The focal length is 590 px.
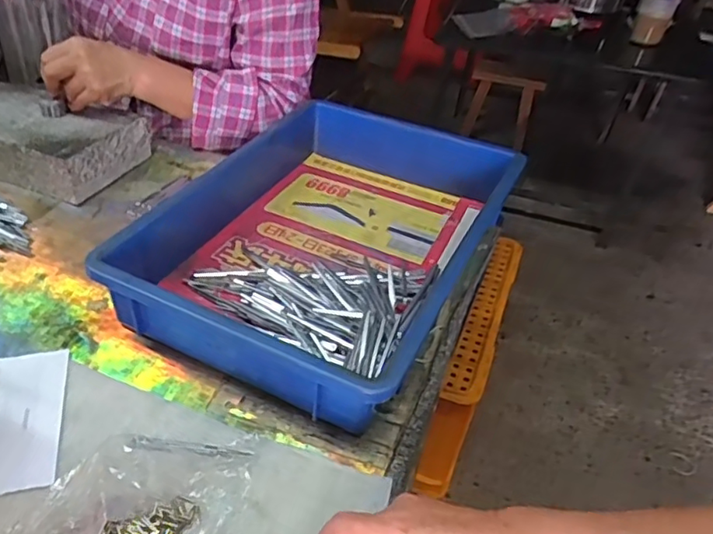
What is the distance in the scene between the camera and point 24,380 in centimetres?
46.5

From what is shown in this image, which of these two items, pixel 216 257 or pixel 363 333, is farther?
pixel 216 257

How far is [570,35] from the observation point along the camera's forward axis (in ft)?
4.29

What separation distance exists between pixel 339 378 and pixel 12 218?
1.467ft

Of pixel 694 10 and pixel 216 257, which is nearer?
pixel 216 257

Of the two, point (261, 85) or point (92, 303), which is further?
point (261, 85)

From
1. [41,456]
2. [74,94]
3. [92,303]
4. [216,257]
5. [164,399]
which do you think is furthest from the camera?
[74,94]

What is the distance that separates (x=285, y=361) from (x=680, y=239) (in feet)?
4.64

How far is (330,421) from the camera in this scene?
47.3 cm

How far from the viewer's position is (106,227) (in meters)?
0.65

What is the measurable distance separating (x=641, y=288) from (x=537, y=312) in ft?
0.85

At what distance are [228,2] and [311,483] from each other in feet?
1.99

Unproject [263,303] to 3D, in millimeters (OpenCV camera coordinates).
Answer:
(-89, 35, 558)

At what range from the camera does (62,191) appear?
0.67 meters

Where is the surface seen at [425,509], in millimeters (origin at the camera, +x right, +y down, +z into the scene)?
(39, 139, 338)

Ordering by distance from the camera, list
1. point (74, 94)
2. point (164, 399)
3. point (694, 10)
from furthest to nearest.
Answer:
1. point (694, 10)
2. point (74, 94)
3. point (164, 399)

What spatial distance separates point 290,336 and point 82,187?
0.34 meters

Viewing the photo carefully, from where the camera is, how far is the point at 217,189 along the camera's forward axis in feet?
2.23

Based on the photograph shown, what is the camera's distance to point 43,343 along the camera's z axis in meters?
0.50

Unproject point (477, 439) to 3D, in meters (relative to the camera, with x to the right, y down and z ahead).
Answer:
(0.219, 0.318, 1.105)

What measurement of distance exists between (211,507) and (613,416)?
979 mm

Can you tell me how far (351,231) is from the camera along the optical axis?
2.241 feet

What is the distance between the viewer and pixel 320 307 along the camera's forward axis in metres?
0.55
